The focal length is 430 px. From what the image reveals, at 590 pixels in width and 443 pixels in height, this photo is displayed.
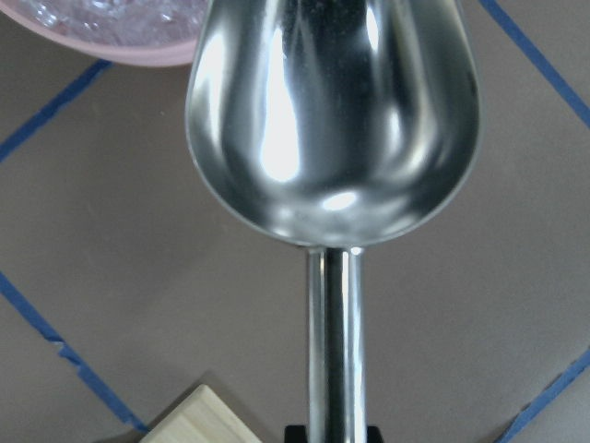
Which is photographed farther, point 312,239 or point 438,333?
point 438,333

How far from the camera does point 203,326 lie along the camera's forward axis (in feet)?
1.00

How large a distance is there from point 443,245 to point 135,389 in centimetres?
24.6

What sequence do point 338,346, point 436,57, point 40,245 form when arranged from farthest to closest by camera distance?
point 40,245 → point 436,57 → point 338,346

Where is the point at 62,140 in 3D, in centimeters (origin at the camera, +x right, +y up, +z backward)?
(-16.5, 5.6, -30.1)

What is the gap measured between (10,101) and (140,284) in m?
0.16

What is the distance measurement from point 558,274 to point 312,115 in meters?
0.28

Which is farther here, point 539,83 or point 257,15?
point 539,83

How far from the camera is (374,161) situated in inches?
5.15

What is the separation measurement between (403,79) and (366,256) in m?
0.19

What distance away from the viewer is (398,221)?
0.13 metres

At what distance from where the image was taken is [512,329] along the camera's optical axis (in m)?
0.32

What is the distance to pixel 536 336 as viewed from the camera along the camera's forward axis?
0.32m

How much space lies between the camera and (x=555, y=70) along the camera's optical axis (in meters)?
0.32

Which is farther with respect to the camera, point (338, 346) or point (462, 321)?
point (462, 321)

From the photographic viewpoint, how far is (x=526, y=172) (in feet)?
1.04

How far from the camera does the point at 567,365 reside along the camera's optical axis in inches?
12.52

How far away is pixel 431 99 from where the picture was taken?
5.29 inches

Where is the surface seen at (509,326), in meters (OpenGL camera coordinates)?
(0.158, -0.079, -0.316)

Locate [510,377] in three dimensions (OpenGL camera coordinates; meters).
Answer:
(0.159, -0.117, -0.316)

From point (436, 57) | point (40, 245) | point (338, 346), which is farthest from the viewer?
point (40, 245)

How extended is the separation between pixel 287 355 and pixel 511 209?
19.7cm
